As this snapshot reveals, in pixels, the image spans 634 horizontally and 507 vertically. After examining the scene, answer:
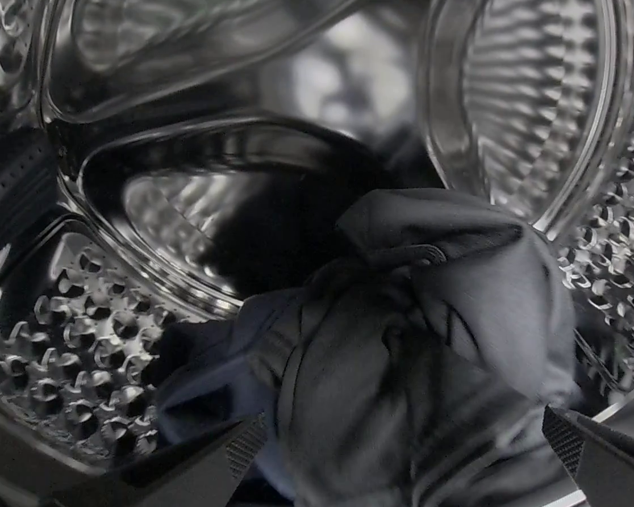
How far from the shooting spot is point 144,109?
197 millimetres

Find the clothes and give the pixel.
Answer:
(423,366)

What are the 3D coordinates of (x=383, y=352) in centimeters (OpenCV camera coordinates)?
(2.6, 4.1, 11.6)

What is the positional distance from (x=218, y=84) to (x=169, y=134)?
56 mm

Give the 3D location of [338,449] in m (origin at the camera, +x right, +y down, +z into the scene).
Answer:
(0.005, 0.079, 0.106)

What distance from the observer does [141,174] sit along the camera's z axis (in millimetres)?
234

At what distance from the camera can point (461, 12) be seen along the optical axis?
14.2 cm

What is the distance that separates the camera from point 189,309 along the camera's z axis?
11.14 inches

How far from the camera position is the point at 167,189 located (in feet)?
0.80

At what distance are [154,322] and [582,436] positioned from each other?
0.975ft

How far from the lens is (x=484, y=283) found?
0.11m

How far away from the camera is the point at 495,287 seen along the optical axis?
0.347 ft

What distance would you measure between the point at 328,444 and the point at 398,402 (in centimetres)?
3.5

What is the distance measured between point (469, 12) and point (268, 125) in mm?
154

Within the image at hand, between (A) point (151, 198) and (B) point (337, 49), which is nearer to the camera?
(B) point (337, 49)

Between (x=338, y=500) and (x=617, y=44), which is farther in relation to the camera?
(x=617, y=44)

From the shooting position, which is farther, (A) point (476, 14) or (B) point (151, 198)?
(B) point (151, 198)

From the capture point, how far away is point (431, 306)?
0.12m
